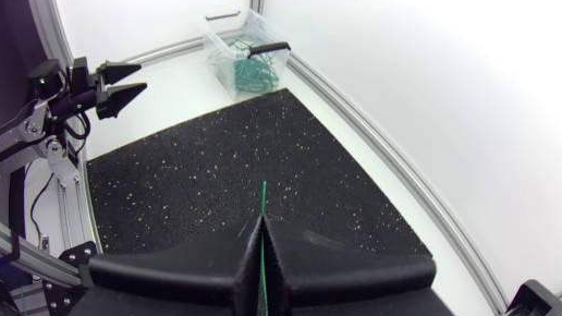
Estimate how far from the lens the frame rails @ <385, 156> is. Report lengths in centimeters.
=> 60.7 centimeters
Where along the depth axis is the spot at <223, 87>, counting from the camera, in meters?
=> 0.694 meters
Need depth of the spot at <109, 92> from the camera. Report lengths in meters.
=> 0.332 meters
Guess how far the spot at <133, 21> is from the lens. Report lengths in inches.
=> 23.9 inches
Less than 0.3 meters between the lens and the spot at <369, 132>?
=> No
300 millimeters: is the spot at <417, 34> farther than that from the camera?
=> Yes
